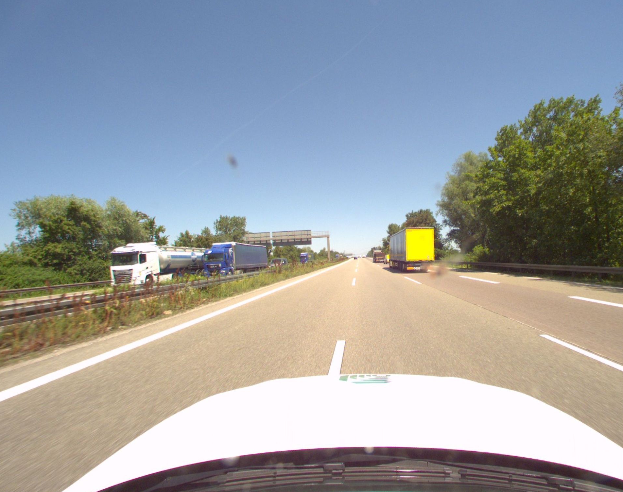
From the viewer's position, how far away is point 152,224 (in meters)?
50.8

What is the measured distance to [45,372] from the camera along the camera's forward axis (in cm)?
518

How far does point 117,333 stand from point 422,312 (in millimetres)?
7419

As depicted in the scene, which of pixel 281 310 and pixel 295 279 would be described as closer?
pixel 281 310

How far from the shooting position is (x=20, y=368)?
216 inches

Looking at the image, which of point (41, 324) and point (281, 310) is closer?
point (41, 324)

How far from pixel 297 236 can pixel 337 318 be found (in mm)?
70100

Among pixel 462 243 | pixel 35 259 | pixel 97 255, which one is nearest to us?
pixel 35 259

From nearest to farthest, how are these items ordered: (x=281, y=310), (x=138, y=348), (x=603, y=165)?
(x=138, y=348) < (x=281, y=310) < (x=603, y=165)

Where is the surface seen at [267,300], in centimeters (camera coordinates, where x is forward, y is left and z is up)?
(1250, 157, -206)

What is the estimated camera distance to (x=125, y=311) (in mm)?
9780

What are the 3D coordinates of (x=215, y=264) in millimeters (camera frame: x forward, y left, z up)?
(38087, 10526, -2092)

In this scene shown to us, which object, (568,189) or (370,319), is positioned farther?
(568,189)

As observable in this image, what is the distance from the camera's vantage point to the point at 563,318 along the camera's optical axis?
6417 millimetres

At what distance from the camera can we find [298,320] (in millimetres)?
7992

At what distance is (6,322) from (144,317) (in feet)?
9.67

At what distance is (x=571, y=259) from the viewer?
17.3 meters

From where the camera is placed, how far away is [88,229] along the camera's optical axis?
3981 centimetres

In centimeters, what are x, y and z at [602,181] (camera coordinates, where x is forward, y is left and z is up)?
(1584, -1662, 364)

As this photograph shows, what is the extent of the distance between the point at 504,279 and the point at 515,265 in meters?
7.23

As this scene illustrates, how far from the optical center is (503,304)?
874 cm

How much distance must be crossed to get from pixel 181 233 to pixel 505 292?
55.3 metres

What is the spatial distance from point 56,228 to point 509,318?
41773 mm
